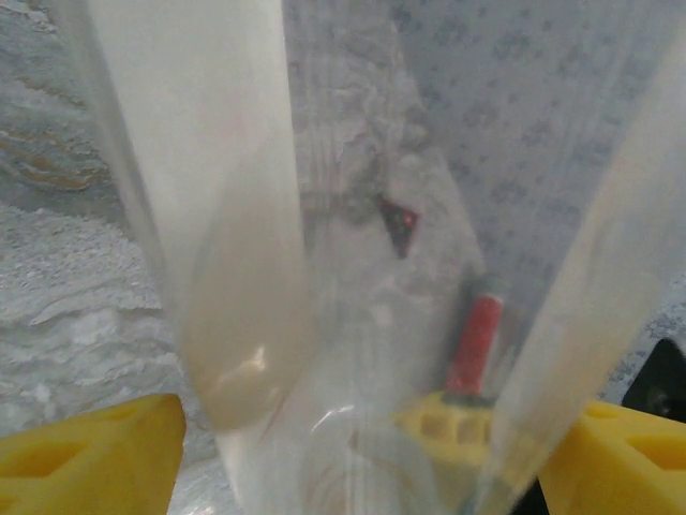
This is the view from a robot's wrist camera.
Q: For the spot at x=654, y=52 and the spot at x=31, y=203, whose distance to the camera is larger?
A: spot at x=654, y=52
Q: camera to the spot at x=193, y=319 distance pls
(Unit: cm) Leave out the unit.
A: 25.2
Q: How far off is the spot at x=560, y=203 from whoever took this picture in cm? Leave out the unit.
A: 55.3
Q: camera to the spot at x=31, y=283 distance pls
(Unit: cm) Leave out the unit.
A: 20.2
